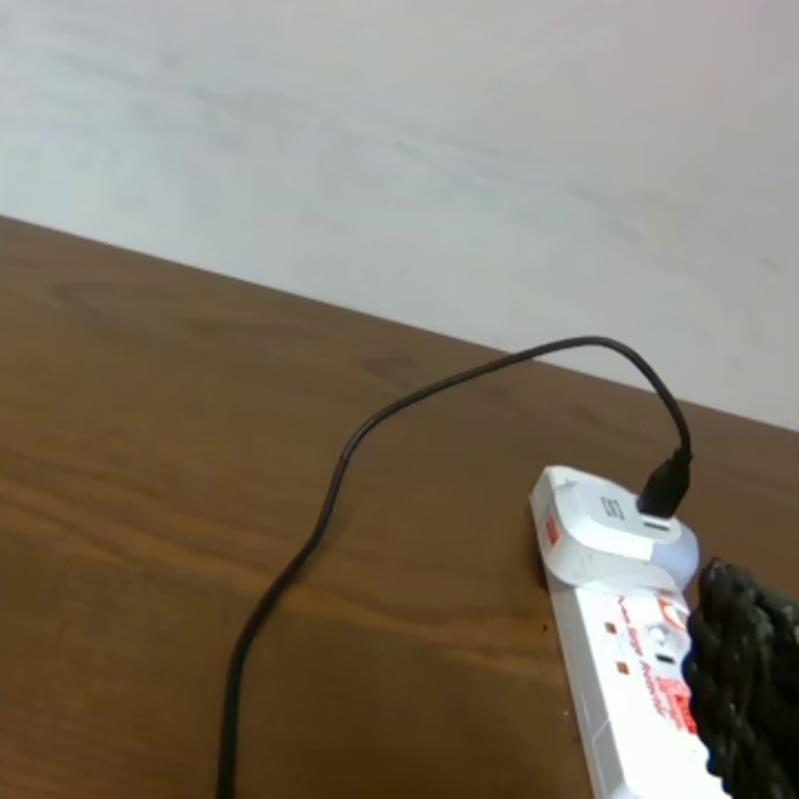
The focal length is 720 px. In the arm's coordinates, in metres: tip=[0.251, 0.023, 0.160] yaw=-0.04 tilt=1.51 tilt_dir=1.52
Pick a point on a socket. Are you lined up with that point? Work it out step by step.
Socket: pixel (624, 644)
Going straight down, the gripper lands: below the picture
Offset right in the picture ≈ 0.162 m
Offset up in the picture ≈ 0.153 m
Picture right, in the arm's axes = (cos(yaw), sin(yaw)) = (cos(-0.04), sin(-0.04)) = (0.999, -0.040)
Picture up, in the arm's axes = (-sin(yaw), cos(yaw)) = (0.040, 0.999)
Move = offset right * picture right + offset up * picture up = 0.162 * (0.999, -0.040) + 0.153 * (0.040, 0.999) = (0.168, 0.146) m
Goal = tip + move = (0.251, 0.023) + (0.168, 0.146) = (0.419, 0.169) m
Distance to move = sqrt(0.168^2 + 0.146^2) = 0.223 m
Lined up (within 0.02 m)? 0.223 >= 0.02, so no
